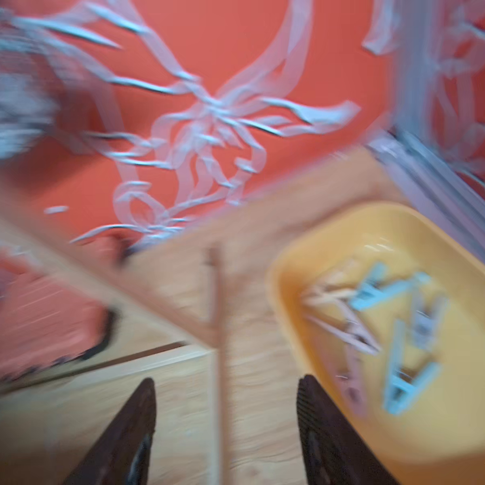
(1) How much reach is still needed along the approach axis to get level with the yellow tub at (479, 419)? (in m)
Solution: 0.073 m.
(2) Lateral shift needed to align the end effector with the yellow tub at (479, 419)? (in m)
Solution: Right 0.200 m.
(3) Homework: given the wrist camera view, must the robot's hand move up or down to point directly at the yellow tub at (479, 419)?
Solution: Down.
